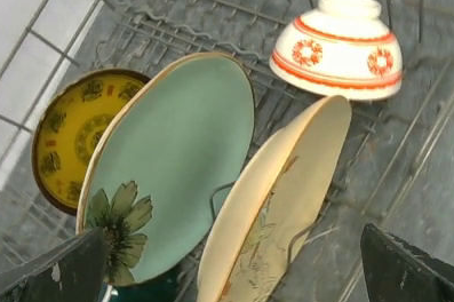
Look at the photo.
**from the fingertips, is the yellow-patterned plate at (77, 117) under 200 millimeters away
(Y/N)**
N

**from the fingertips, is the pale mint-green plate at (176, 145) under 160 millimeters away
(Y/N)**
N

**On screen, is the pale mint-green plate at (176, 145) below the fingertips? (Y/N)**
N

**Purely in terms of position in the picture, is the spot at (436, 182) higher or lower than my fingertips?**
higher

